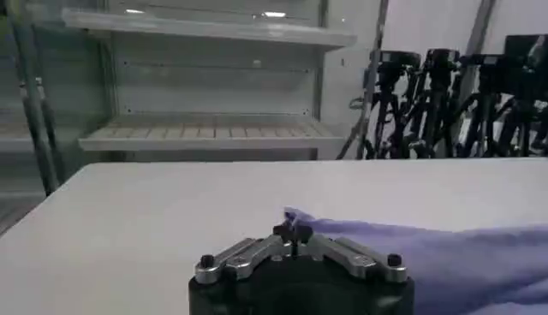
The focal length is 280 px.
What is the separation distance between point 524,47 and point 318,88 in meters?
1.368

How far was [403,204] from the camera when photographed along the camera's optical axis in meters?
0.489

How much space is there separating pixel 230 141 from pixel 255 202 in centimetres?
56.6

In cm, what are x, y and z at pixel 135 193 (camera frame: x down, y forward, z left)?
(5.3, 46.9, 23.2)

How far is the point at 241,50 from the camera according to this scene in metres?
1.238

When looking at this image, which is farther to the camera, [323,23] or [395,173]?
[323,23]

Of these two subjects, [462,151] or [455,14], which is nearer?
[462,151]

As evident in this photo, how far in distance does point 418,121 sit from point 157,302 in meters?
1.281

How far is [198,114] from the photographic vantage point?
1.279m

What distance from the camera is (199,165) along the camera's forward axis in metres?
0.591

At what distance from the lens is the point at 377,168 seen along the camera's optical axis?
0.635 m

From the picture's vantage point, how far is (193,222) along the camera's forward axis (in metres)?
0.403

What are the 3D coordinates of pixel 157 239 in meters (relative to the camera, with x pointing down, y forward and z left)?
(0.101, 0.363, 0.151)

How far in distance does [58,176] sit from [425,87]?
1.485 m

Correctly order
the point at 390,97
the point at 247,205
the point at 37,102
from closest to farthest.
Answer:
the point at 247,205
the point at 37,102
the point at 390,97

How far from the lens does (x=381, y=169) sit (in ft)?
2.069

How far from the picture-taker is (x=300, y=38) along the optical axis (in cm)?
92.9

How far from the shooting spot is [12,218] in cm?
109.4

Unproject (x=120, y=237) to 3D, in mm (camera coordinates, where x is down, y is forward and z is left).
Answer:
(98, 360, 198)

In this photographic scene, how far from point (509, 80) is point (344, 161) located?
3.863 feet

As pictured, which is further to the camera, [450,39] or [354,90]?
[450,39]

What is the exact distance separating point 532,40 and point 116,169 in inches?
87.63

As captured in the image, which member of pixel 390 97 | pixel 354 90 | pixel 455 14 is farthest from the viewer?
pixel 455 14
